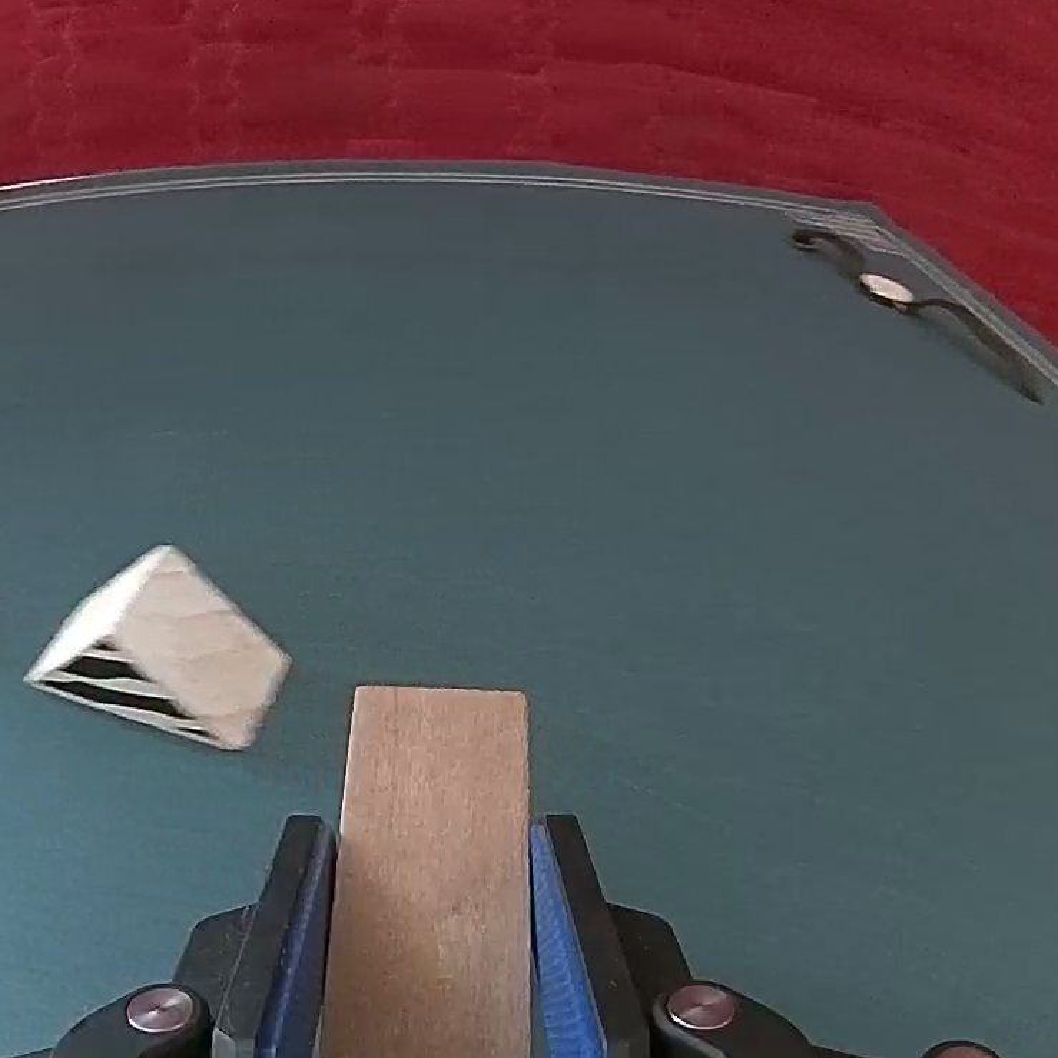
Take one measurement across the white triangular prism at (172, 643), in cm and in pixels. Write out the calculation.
True size: about 3.7 cm
Edges: (133, 722), (205, 577)
Size in the image = sqrt((205 - 133)^2 + (722 - 577)^2) = 162 px
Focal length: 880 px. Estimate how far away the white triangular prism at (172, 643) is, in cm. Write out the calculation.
Depth = focal length * true size / size in the image = 880 * 3.7 / 162 = 20.1 cm
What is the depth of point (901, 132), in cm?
53.4
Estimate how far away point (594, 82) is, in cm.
49.5
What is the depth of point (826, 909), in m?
0.174
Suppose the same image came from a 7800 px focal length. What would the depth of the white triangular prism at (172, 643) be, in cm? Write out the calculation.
Depth = focal length * true size / size in the image = 7800 * 3.7 / 162 = 178.1 cm
